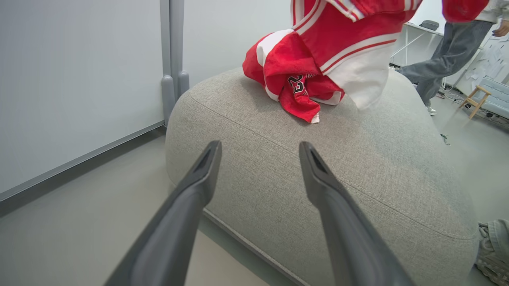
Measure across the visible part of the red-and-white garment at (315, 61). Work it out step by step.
Physical size ~ 23.0 cm
Edge pixels: (244, 61), (389, 61)
Apparent size = 389 - 244 = 145 px
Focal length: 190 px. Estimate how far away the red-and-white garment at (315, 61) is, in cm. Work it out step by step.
Distance = focal length * physical size / apparent size = 190 * 23.0 / 145 = 30.1 cm
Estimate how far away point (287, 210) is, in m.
0.286
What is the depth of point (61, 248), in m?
0.374
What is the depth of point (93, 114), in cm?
46.5
